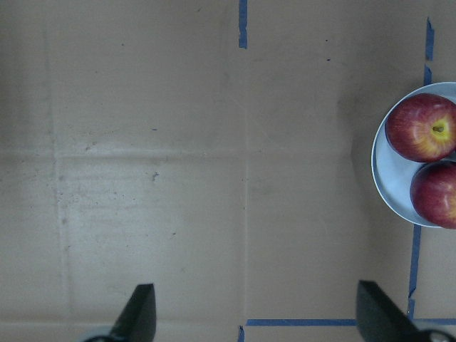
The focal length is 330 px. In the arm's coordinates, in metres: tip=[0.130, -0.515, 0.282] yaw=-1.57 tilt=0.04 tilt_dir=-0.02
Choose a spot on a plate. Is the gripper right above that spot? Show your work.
Plate: at (381, 178)
Going straight down, the gripper lands at: (240, 202)
Gap right in the image ≈ 0.182 m
Gap up in the image ≈ 0.029 m
Image right, in the arm's axes = (cos(yaw), sin(yaw)) = (cos(-1.57), sin(-1.57)) = (0.001, -1.000)
Image up, in the arm's axes = (-sin(yaw), cos(yaw)) = (1.000, 0.001)
Move = gap right × image right + gap up × image up = 0.182 × (0.001, -1.000) + 0.029 × (1.000, 0.001) = (0.029, -0.182) m
Goal = tip + move = (0.130, -0.515) + (0.029, -0.182) = (0.159, -0.697) m
Length of the move = √(0.029² + (-0.182)²) = 0.184 m
Lined up (within 0.02 m)? 0.184 ≥ 0.02, so no
